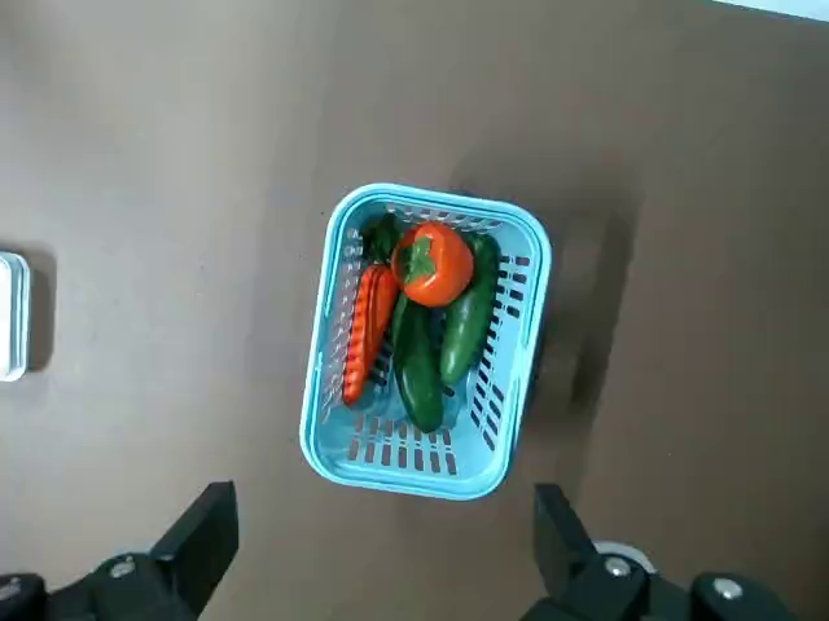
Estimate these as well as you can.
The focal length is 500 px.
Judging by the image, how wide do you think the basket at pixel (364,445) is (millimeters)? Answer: 199 millimetres
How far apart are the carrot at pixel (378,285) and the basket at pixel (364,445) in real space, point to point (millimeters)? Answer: 171 millimetres
